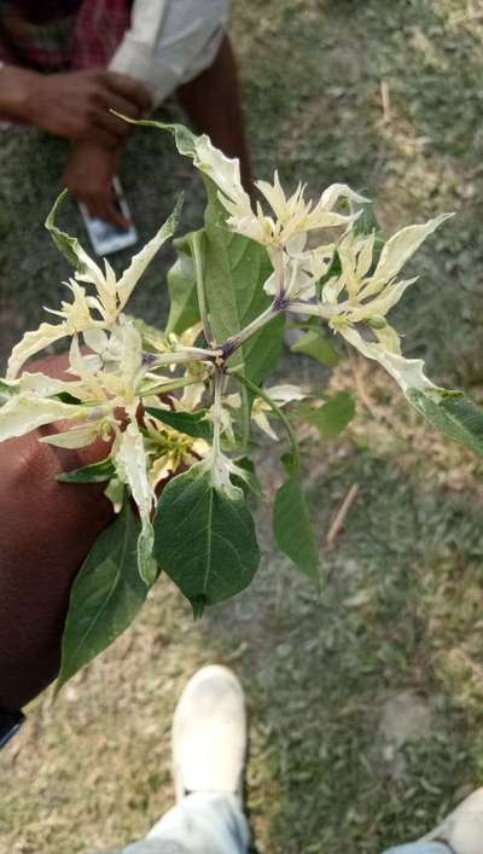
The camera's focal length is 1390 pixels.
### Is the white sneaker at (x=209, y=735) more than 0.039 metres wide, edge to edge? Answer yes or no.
yes

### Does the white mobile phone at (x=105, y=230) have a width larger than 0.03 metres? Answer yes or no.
yes

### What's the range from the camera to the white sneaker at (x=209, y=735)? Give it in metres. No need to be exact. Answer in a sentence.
Its depth is about 1.8 metres.

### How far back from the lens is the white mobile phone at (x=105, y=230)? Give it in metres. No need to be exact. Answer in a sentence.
I'd say 2.0 metres.

